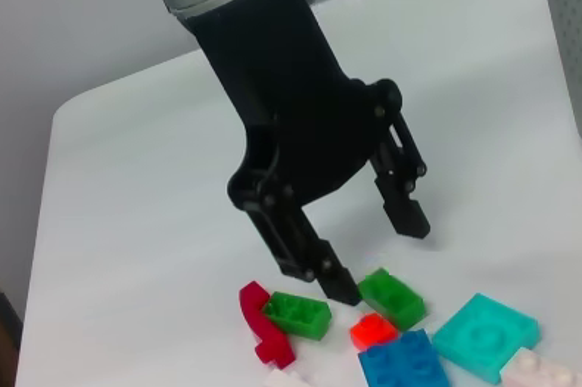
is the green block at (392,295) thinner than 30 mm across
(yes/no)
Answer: Yes.
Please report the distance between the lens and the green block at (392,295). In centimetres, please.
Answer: 41.1 cm.
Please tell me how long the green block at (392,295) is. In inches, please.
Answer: 1.3 in.
